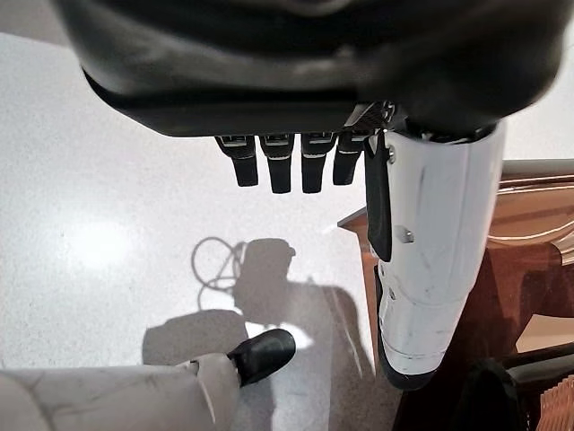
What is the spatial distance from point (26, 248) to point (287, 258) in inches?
17.95

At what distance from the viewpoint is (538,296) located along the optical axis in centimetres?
58.2

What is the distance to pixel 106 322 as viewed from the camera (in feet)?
1.565

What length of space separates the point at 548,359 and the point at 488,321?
35.2cm

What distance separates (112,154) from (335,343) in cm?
57.0

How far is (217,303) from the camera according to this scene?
1.688 feet

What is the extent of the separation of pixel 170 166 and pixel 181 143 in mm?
60

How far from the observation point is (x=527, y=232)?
1.574 ft

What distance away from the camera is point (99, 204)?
54.9 cm

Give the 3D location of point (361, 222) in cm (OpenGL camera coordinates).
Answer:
(13.2, -2.1, -56.6)

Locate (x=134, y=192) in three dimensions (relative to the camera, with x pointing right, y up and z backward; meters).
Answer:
(-0.311, 0.037, -0.568)

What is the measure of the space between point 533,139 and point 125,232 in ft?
3.250

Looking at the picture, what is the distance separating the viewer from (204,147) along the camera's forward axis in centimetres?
62.9

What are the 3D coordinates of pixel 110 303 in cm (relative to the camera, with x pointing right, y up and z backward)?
(-30.9, -15.4, -48.9)

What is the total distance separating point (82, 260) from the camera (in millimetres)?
508

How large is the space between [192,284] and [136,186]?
0.227m

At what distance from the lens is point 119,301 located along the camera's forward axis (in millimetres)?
492

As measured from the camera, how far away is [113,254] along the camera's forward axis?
20.45 inches
